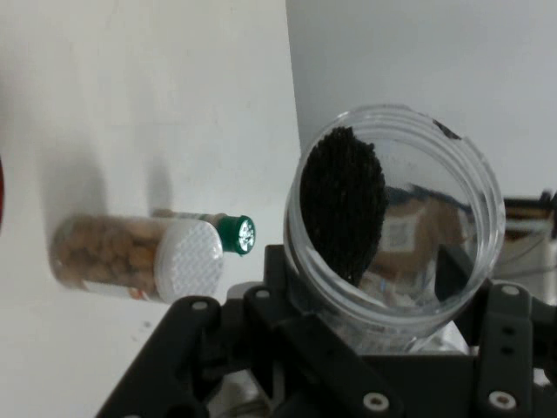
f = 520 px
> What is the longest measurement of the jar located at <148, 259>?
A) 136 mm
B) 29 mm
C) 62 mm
A) 136 mm
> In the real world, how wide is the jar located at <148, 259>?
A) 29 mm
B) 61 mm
B) 61 mm
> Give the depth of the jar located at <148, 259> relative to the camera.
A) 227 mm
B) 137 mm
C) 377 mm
C) 377 mm
